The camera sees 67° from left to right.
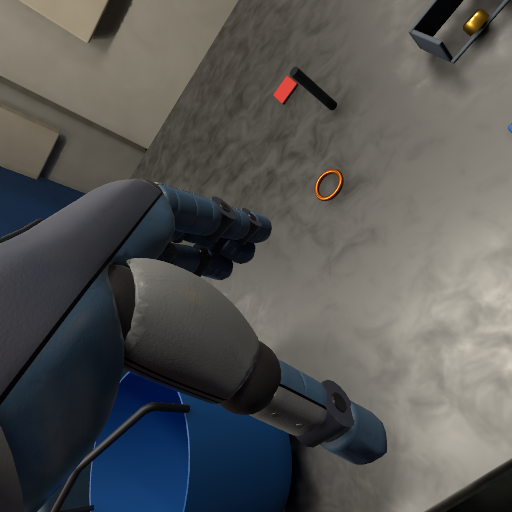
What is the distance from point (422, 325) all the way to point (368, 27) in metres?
0.65

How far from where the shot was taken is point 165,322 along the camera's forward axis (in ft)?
0.26

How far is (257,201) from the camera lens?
37.16 inches

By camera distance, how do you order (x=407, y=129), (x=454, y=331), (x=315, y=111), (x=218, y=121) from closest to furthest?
(x=454, y=331)
(x=407, y=129)
(x=315, y=111)
(x=218, y=121)

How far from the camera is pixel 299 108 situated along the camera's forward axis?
36.40 inches

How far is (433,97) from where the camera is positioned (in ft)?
2.18

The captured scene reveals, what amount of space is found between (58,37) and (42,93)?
42.5 centimetres

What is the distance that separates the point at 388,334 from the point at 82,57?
3090 millimetres

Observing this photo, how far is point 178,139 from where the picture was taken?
4.530ft

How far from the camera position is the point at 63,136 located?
3410mm

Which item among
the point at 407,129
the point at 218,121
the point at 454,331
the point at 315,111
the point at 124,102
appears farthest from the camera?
the point at 124,102

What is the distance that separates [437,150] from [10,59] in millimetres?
3097

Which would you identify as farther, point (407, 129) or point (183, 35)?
point (183, 35)

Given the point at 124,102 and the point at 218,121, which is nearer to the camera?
the point at 218,121

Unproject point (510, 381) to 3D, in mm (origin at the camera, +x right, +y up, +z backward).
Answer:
(314, -155, -474)

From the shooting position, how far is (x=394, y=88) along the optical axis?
2.399 ft

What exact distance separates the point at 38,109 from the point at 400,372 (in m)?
3.60

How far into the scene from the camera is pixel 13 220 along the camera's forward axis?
292.4 centimetres

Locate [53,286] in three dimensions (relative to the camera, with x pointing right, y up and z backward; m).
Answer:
(-0.035, -0.005, -0.066)

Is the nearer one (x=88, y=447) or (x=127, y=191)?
(x=88, y=447)

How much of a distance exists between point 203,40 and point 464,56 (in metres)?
2.85

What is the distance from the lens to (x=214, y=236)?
0.15 meters

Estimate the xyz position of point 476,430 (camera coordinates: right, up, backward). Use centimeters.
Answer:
(27.8, -22.0, -48.6)
